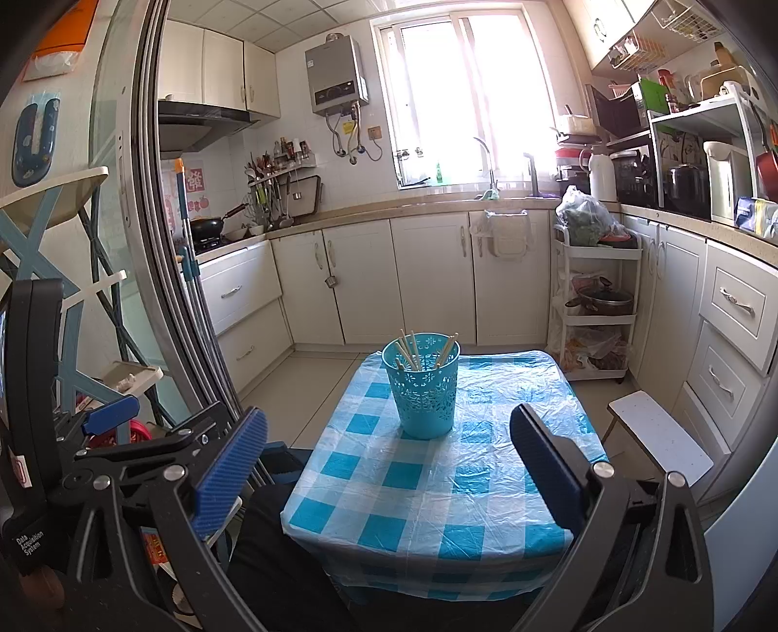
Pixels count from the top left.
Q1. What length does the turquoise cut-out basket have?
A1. 194mm

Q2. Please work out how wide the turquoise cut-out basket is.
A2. 109mm

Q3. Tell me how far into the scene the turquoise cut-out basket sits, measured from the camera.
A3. 453mm

